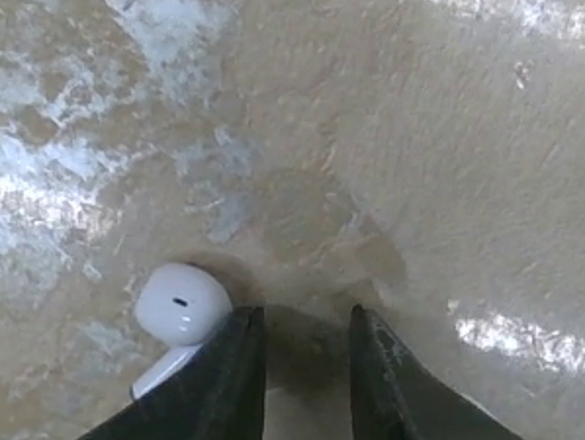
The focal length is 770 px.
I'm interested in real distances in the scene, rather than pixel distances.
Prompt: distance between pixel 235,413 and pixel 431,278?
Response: 2 inches

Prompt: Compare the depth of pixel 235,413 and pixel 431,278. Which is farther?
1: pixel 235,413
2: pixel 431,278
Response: 2

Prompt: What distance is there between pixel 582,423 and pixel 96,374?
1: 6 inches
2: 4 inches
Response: 2

